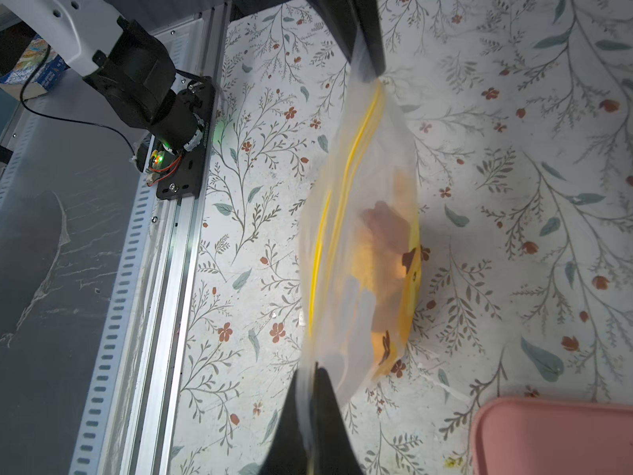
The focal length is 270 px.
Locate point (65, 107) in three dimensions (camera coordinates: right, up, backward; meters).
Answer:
(-0.538, 0.259, -0.559)

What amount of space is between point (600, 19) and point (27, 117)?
101.7cm

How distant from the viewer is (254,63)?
0.438 metres

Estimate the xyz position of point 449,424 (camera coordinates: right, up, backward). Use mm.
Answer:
(109, -143, -220)

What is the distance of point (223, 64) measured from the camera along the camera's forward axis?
0.460 metres

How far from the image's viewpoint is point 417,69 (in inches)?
13.58

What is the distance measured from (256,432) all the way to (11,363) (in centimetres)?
38.0

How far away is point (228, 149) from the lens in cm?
38.8

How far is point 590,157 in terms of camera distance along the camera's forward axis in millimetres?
256

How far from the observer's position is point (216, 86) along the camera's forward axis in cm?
44.4

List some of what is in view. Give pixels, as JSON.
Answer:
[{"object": "bag", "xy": [356, 255]}]

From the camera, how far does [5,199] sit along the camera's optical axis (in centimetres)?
50.3

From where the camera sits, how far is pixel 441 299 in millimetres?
251

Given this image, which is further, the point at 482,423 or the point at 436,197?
the point at 436,197

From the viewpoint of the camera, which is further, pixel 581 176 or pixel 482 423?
pixel 581 176

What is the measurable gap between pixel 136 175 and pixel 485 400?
20.54 inches

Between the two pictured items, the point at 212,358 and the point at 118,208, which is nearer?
the point at 212,358

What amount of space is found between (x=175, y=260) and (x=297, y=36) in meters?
0.377
